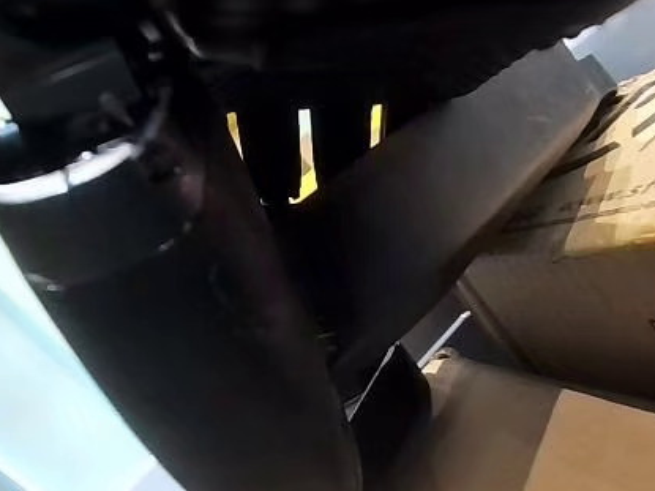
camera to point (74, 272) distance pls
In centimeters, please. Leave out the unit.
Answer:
5.4
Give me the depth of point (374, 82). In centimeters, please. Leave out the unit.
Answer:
7.0
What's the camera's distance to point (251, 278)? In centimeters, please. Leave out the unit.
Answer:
6.2
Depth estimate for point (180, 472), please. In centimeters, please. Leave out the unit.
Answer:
7.1
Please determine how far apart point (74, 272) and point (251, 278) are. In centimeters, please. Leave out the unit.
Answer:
2.1
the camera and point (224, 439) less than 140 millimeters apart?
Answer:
Yes
